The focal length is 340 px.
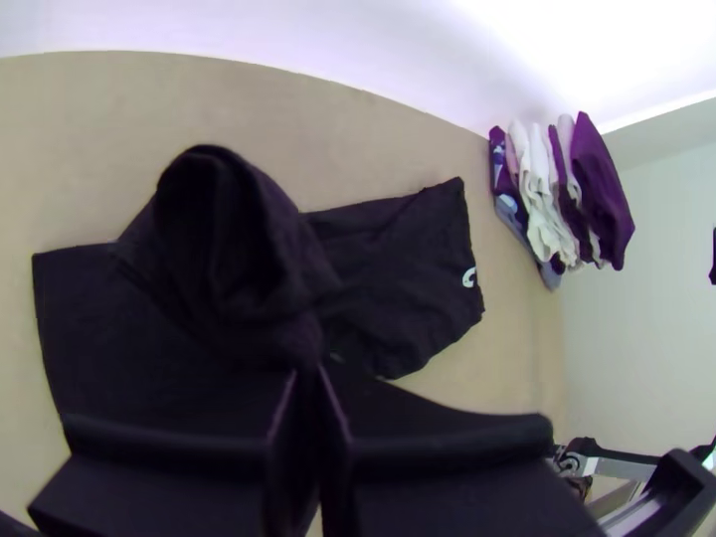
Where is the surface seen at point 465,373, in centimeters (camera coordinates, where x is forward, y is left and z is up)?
(44.3, -15.2, -14.2)

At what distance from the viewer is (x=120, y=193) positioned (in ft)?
0.69

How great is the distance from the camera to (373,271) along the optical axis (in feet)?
1.15

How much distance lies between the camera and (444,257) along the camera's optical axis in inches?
16.38

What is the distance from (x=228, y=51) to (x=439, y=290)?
0.36 meters

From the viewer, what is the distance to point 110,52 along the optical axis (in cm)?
20.8

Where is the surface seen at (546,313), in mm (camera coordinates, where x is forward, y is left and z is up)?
(688, -430, -98)

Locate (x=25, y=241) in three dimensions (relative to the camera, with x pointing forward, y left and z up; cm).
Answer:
(15.5, 23.1, 2.1)

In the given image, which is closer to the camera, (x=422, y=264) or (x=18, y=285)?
(x=18, y=285)

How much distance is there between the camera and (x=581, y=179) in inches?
18.56

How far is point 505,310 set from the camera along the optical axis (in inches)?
21.54

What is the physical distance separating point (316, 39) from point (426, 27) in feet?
0.48

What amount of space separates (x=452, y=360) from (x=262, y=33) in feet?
1.50

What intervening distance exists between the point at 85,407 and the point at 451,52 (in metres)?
0.59

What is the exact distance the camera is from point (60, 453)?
0.473 ft

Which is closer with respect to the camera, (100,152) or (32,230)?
(32,230)

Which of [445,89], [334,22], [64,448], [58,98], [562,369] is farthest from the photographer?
[562,369]

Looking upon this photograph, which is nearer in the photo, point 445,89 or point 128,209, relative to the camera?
point 128,209

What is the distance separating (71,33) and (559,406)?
112.2cm

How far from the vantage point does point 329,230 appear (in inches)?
12.80

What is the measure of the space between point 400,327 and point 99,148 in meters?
0.33

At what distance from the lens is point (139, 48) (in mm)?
232

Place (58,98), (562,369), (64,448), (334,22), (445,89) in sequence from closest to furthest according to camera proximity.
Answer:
(64,448)
(58,98)
(334,22)
(445,89)
(562,369)
